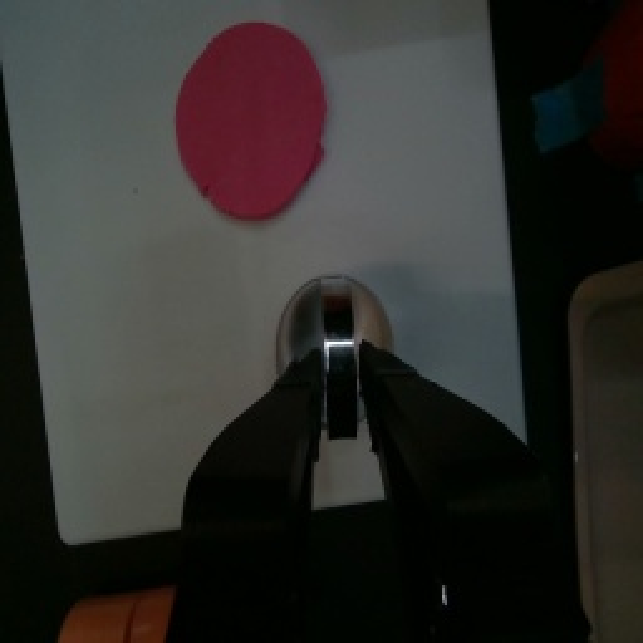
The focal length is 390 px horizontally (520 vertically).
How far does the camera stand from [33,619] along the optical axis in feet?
0.76

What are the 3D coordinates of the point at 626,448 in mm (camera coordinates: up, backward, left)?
(-52, -216, -171)

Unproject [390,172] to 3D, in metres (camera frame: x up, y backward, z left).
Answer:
(0.060, -0.209, -0.038)

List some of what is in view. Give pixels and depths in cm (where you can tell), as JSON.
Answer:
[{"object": "white cutting board", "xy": [104, 330], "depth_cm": 22.0}, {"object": "round metal cutter", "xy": [335, 315]}, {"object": "pink dough", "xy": [254, 119]}]

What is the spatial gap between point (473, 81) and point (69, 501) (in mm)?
285

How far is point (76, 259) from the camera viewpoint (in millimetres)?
220

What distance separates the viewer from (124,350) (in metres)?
0.22

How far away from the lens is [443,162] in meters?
0.21

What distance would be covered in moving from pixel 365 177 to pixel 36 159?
185 mm

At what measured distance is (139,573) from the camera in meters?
0.23

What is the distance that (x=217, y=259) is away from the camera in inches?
8.47

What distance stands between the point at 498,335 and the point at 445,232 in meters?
0.05

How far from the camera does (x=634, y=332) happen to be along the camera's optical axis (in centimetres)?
21.3

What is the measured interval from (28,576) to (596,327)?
345mm

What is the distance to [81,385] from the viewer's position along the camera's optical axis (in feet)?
0.73
